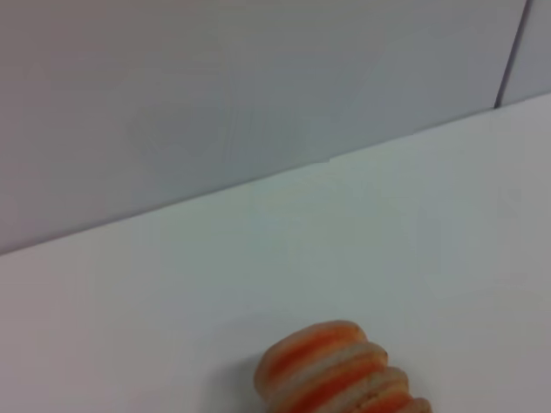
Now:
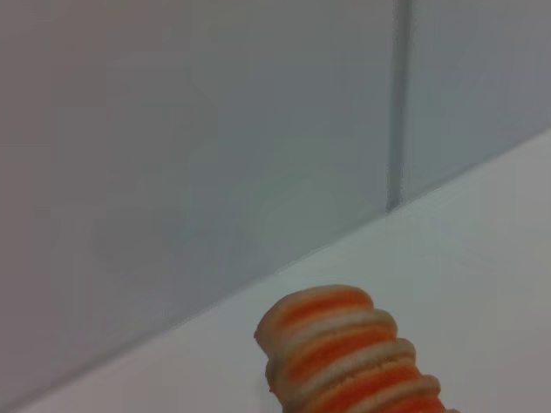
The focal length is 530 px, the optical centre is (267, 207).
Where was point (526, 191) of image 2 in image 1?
out of view
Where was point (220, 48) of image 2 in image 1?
out of view
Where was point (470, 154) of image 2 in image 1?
out of view
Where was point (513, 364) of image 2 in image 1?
out of view
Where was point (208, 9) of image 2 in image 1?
out of view
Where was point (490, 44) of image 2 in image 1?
out of view
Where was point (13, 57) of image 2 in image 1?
out of view
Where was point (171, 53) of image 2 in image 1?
out of view
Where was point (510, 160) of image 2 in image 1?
out of view
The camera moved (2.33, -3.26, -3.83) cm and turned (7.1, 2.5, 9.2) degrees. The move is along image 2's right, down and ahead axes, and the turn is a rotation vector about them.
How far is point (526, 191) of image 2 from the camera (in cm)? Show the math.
In image 1: out of view, so can't triangulate
Depth by eye ≈ 38.2 cm
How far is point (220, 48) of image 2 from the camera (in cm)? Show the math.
In image 1: out of view, so can't triangulate
Depth by eye ≈ 24.3 cm
